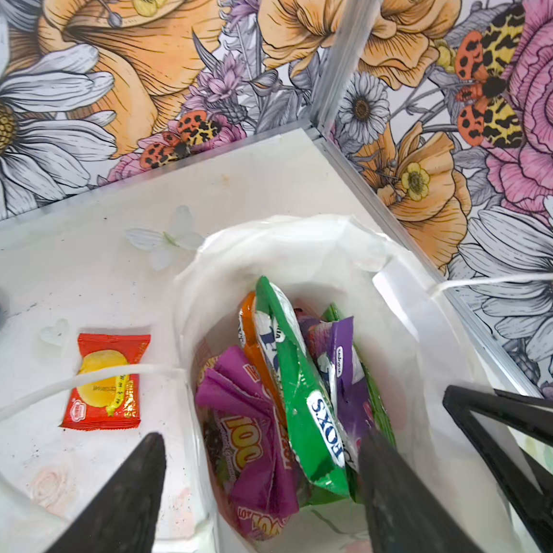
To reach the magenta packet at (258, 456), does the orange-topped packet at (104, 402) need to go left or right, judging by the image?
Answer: right
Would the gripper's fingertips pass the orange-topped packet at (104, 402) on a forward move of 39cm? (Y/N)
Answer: Y.
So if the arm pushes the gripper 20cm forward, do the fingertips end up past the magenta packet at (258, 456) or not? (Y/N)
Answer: Y.
